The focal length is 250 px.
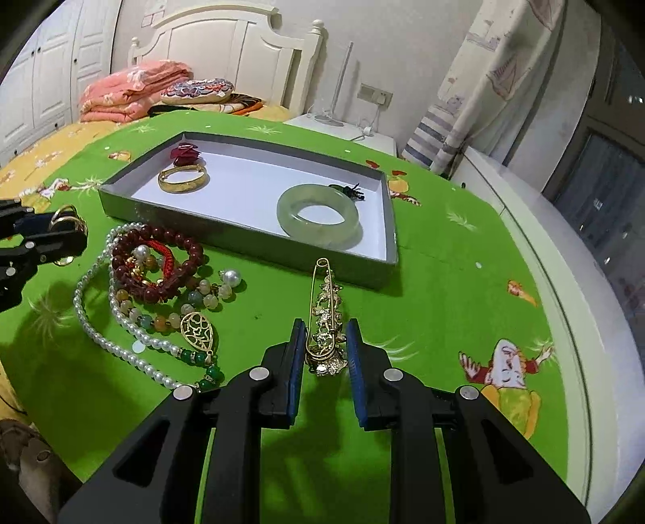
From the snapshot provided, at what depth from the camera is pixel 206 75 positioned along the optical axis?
3.547ft

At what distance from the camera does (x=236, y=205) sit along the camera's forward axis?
23.3 centimetres

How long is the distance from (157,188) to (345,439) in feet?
0.975

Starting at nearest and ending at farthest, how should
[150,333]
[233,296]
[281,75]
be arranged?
1. [150,333]
2. [233,296]
3. [281,75]

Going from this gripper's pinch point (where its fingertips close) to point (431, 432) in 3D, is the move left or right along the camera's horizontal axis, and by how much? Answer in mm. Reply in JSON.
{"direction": "right", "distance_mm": 28}

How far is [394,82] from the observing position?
0.990 m

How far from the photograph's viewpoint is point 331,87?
1083 mm

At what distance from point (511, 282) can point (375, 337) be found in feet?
0.773

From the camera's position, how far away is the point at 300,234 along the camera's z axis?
0.696 feet

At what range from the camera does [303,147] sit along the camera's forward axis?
15.07 inches

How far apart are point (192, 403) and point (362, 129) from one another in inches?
53.58

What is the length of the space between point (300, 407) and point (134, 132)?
1.782 ft

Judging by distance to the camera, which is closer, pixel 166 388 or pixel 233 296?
pixel 166 388

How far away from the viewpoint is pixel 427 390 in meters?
0.070

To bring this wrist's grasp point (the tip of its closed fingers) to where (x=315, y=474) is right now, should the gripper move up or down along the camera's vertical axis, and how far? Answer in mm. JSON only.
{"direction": "down", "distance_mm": 77}

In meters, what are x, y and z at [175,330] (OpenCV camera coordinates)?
(-0.097, 0.042, 0.139)

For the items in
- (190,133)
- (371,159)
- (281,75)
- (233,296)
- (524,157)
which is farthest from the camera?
(281,75)

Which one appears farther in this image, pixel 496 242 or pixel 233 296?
pixel 496 242

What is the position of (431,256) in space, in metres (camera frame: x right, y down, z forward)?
(0.117, -0.011, 0.253)

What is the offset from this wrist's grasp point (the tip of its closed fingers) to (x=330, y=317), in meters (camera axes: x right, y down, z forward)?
(0.002, -0.009, 0.004)

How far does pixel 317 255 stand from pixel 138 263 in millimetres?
142

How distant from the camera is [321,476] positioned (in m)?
0.101

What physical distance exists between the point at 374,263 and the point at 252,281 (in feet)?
0.300

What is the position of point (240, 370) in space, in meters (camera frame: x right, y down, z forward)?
(-0.050, 0.062, 0.134)

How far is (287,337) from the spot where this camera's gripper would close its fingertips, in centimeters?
3.9

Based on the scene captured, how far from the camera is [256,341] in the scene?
0.150 meters

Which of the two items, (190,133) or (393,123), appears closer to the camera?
(190,133)
